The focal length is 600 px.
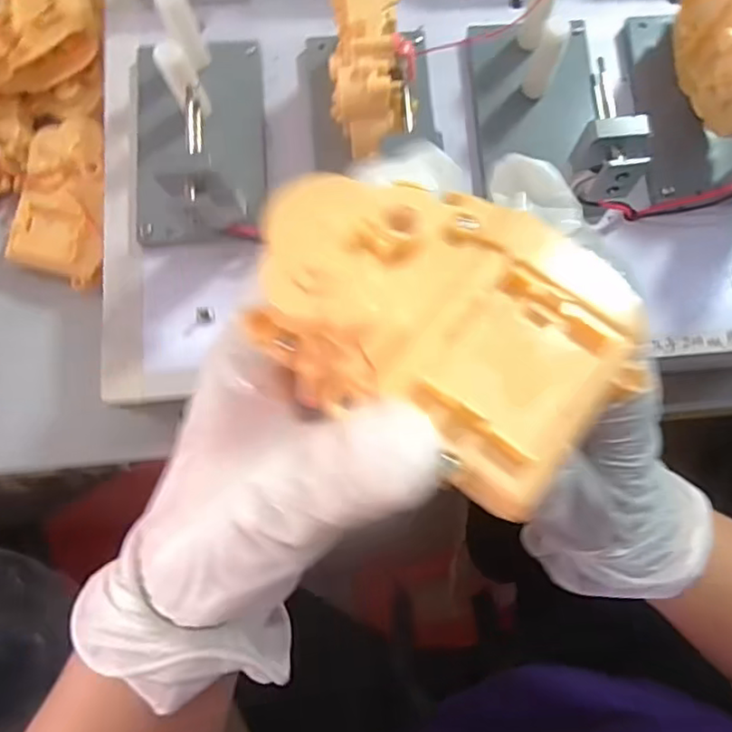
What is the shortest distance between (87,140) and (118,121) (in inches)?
1.81

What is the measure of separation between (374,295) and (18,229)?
327 millimetres

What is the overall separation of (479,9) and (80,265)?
0.288 m

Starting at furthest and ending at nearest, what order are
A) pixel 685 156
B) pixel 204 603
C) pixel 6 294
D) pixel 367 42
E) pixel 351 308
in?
pixel 6 294 → pixel 685 156 → pixel 367 42 → pixel 204 603 → pixel 351 308

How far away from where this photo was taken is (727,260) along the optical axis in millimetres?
321

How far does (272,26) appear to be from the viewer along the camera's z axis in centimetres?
35.1

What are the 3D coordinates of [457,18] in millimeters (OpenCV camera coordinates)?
(56, -209, 348)

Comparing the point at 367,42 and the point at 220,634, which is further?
the point at 367,42

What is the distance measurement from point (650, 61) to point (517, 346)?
0.906 feet

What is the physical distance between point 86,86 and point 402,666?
1.633ft

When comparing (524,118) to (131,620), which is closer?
(131,620)

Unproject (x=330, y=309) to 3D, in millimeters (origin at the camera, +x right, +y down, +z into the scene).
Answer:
(-8, -14, 141)

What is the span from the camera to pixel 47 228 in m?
0.382

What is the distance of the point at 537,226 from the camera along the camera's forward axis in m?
0.157

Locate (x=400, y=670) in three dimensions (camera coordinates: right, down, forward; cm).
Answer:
(3.1, 25.4, 51.2)

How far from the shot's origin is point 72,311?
0.396 metres

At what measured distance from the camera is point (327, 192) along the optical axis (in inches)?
6.16

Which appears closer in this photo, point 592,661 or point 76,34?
point 76,34

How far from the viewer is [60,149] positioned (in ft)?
1.230

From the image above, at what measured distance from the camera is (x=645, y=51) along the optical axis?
327mm

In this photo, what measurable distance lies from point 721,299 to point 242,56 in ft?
0.997

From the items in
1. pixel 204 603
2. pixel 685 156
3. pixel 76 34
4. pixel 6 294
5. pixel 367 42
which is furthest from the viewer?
pixel 6 294

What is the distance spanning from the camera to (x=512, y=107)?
0.331 metres
